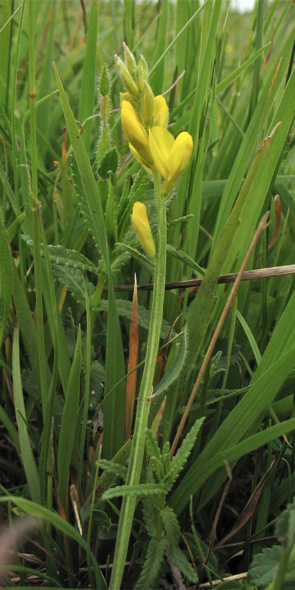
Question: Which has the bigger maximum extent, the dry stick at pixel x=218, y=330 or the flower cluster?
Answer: the dry stick

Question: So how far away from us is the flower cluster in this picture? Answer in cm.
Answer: 14.0 cm

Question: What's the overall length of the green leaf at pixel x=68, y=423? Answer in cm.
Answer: 5.0 cm

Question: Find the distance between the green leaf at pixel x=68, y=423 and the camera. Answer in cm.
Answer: 16.5 cm

